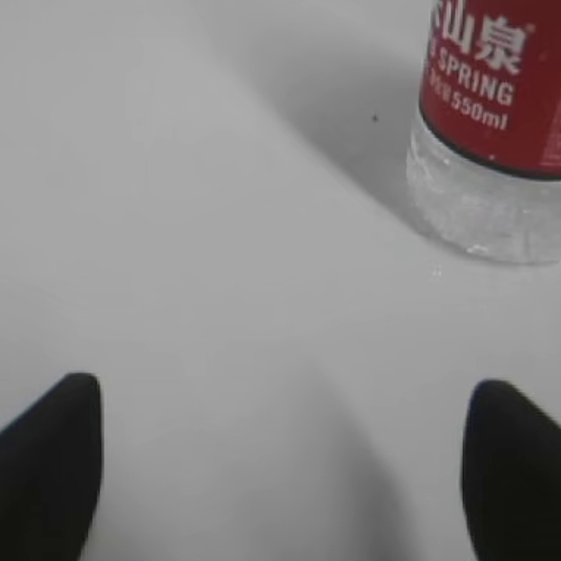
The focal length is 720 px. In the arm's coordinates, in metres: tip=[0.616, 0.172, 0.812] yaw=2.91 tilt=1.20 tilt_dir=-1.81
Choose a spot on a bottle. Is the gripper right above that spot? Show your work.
Bottle: at (548, 82)
Where the gripper would land: (285, 503)
Offset right in the image ≈ 0.049 m
Offset up in the image ≈ 0.058 m
Image right, in the arm's axes = (cos(yaw), sin(yaw)) = (cos(2.91), sin(2.91)) = (-0.973, 0.230)
Image up, in the arm's axes = (-sin(yaw), cos(yaw)) = (-0.230, -0.973)
Move = offset right × image right + offset up × image up = 0.049 × (-0.973, 0.230) + 0.058 × (-0.230, -0.973) = (-0.061, -0.045) m
Goal = tip + move = (0.616, 0.172) + (-0.061, -0.045) = (0.555, 0.127) m
Distance to move = √((-0.061)² + (-0.045)²) = 0.076 m
Lined up (within 0.02 m)? 0.076 ≥ 0.02, so no
